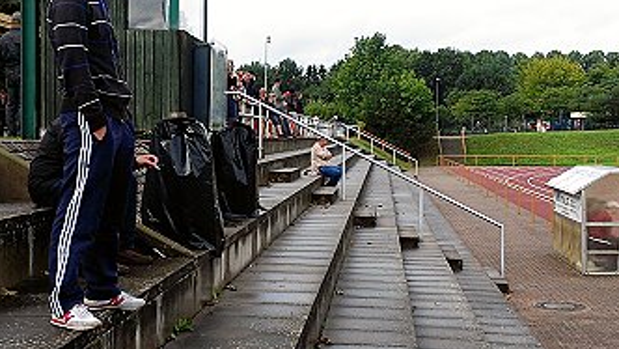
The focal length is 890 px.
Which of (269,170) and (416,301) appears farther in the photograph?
(269,170)

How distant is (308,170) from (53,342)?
1567cm

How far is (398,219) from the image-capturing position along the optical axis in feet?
57.0

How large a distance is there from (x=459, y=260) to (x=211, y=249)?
10.1 meters

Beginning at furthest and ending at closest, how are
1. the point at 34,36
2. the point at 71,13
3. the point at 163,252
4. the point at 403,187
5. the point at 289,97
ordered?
the point at 403,187 > the point at 289,97 > the point at 34,36 > the point at 163,252 > the point at 71,13

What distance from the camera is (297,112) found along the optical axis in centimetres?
2587

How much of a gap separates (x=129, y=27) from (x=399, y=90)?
56451 millimetres

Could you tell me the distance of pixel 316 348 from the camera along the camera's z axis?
18.4 feet

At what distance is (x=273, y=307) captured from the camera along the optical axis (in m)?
5.46

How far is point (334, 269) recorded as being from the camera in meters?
8.06

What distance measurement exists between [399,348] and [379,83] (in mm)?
63556

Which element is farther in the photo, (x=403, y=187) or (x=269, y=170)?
(x=403, y=187)

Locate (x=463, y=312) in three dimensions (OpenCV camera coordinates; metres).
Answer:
(1.44, 1.30, 8.58)

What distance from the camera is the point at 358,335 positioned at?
611 centimetres

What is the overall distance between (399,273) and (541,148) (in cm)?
5942

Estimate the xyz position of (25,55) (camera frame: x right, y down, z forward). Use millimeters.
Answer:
(-2532, -1066, 7762)

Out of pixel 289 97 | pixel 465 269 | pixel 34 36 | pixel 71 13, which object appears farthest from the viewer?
pixel 289 97

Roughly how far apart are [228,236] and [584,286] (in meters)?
11.4

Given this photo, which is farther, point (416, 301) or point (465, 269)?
point (465, 269)

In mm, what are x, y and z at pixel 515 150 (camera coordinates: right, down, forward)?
(14814, -1752, 66296)

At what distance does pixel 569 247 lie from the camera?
744 inches

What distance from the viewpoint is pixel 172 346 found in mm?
4372

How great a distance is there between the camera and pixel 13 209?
15.0ft
